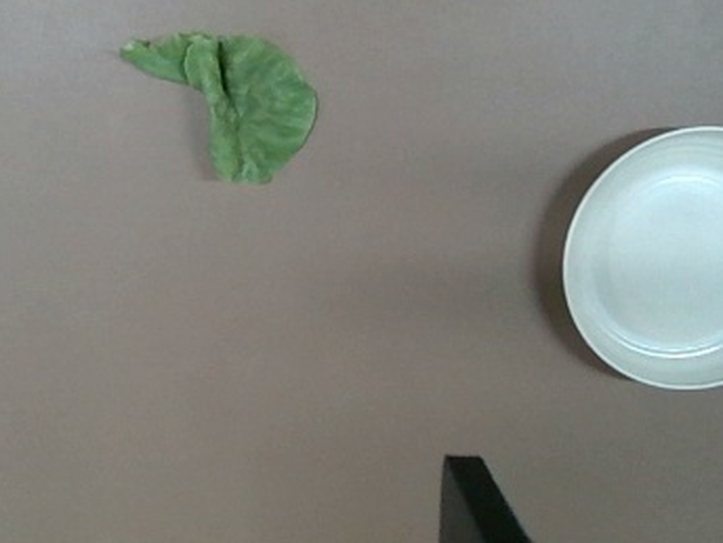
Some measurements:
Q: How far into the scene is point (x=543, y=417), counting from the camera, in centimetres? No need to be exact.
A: 68
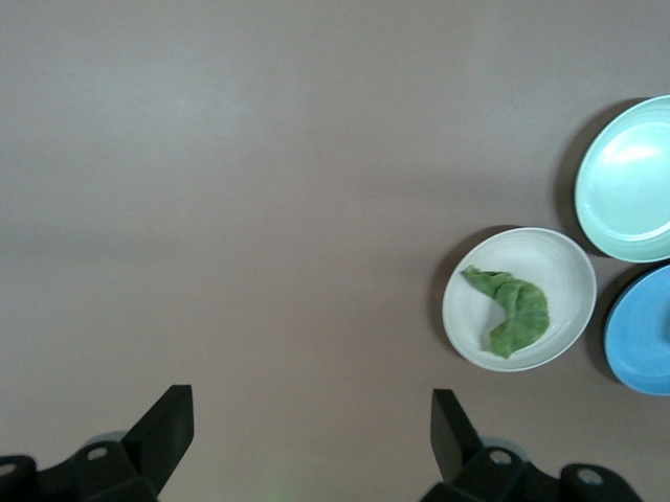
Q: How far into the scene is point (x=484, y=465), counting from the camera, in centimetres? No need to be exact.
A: 10
